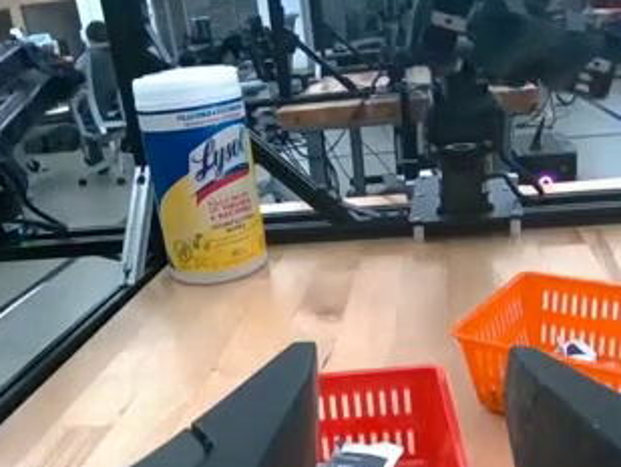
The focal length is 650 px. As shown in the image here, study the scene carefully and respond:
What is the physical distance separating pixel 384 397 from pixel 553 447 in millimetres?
295

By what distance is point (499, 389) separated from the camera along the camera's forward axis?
1.366ft

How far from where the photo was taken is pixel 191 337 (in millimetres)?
606

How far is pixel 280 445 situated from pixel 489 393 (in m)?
0.38

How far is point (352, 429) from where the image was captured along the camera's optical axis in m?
0.37

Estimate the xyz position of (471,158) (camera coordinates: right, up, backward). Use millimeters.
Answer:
(181, 84, -728)

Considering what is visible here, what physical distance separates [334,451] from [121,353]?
30.3 centimetres

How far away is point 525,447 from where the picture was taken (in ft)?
0.29

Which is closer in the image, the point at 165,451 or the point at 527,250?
the point at 165,451

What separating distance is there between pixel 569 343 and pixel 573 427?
1.383 feet

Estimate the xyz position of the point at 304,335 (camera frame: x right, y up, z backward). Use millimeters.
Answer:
(-5, -92, -580)

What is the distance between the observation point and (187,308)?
67.3 centimetres

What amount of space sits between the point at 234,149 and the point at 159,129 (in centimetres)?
7.7

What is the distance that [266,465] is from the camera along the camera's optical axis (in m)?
0.07

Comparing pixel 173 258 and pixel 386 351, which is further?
pixel 173 258

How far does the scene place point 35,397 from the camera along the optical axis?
53.2 cm

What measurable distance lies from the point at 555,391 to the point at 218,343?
1.714ft

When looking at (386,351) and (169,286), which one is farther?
(169,286)

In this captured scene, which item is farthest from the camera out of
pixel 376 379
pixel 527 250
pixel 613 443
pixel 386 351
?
pixel 527 250

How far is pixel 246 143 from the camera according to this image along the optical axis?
0.71 meters

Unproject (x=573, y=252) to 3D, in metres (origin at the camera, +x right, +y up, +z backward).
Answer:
(0.284, -0.021, -0.685)

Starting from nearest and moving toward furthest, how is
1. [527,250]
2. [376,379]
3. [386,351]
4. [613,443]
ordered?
1. [613,443]
2. [376,379]
3. [386,351]
4. [527,250]

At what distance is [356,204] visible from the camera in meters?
0.87
